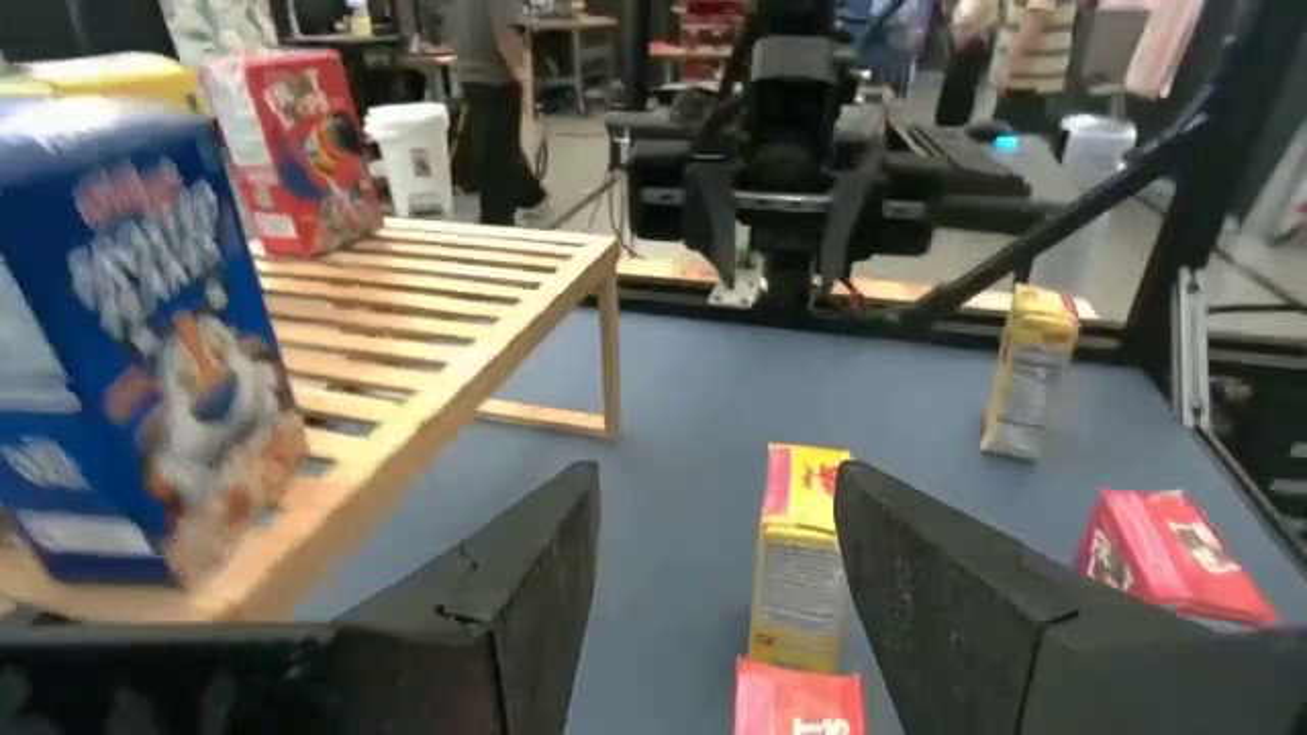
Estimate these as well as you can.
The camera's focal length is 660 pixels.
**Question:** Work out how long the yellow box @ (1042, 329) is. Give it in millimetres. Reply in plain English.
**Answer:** The estimated length of the yellow box @ (1042, 329) is 129 millimetres.

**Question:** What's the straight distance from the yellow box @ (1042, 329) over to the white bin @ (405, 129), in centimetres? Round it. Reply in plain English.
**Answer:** Taking depth into account, the yellow box @ (1042, 329) and the white bin @ (405, 129) are 377 centimetres apart.

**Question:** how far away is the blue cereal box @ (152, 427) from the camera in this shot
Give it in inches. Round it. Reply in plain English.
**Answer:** From the viewpoint of this photo, the blue cereal box @ (152, 427) is 7 inches away.

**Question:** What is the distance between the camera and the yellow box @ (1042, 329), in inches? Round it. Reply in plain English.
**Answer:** The camera sees the yellow box @ (1042, 329) at a depth of 19 inches.

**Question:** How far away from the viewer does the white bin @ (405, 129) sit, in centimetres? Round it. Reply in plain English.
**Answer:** Relative to the camera, the white bin @ (405, 129) sits at a depth of 359 centimetres.

